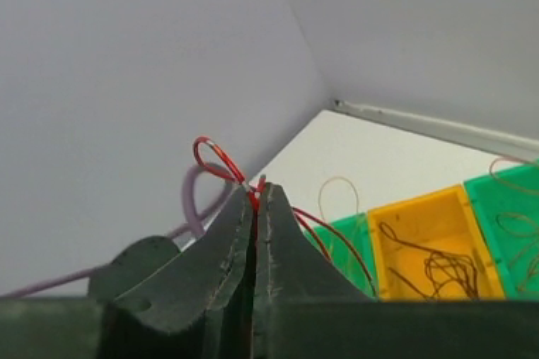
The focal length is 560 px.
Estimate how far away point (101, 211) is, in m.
0.829
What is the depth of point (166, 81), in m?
0.849
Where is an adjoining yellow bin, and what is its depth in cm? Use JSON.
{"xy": [433, 256], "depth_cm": 68.2}
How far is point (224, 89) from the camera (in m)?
0.918
